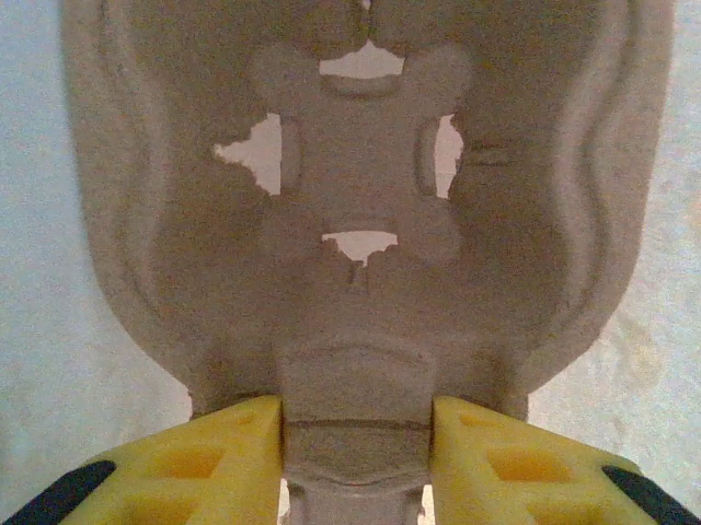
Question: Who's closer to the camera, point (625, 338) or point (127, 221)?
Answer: point (127, 221)

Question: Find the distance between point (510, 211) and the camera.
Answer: approximately 9.1 centimeters

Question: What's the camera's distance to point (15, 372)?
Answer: approximately 20.8 centimeters

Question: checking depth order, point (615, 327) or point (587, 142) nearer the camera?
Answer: point (587, 142)

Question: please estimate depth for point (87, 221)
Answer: approximately 7.5 centimeters

